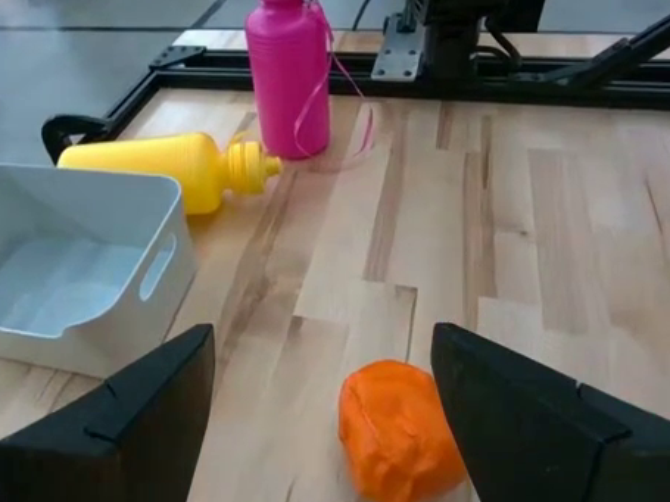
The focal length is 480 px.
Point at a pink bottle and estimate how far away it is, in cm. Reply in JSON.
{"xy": [286, 25], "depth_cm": 39.8}
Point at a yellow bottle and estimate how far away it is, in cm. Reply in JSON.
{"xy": [184, 158], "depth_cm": 40.7}
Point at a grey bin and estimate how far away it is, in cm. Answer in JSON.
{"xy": [40, 268], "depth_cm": 41.5}
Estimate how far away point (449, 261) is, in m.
0.378
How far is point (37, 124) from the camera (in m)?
2.420
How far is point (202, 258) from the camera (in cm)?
40.9
